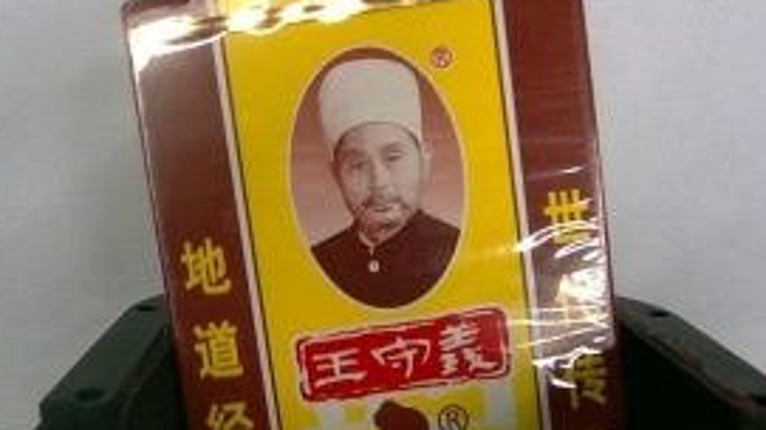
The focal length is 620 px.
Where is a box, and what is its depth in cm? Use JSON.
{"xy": [368, 117], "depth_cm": 7.1}
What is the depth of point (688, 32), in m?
0.104
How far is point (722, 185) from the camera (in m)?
0.106
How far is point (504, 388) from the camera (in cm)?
7.6
